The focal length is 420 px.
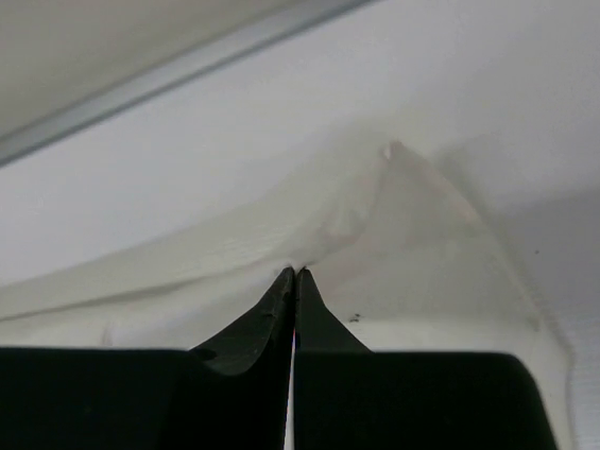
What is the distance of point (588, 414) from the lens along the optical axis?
0.25 meters

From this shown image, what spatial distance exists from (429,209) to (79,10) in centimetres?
29.2

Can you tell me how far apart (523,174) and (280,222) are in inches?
7.01

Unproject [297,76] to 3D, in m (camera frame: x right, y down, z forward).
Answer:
(-0.002, -0.120, 0.338)

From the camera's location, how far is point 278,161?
1.108 feet

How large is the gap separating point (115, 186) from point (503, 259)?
13.23 inches

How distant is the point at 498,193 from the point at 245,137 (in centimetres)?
20.1

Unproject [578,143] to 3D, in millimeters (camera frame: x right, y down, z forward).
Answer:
(183, -53, 265)

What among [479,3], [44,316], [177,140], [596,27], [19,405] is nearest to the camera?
[19,405]

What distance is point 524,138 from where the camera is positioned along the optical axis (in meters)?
0.28

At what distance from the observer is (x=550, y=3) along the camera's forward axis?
0.28 metres

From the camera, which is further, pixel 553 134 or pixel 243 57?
pixel 243 57

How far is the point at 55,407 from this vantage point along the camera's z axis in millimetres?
32

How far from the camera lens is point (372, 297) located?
0.988 ft

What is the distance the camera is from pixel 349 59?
1.063 feet

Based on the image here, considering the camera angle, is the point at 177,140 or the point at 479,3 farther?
the point at 177,140

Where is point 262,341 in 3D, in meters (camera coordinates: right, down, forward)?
(-0.007, 0.023, 0.083)

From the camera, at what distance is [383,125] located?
0.31 metres

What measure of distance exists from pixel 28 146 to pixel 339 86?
13.26 inches

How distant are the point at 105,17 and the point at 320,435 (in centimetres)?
36.7

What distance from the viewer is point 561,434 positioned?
25.5 centimetres

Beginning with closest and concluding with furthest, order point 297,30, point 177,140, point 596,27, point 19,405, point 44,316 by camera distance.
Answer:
point 19,405
point 596,27
point 297,30
point 177,140
point 44,316
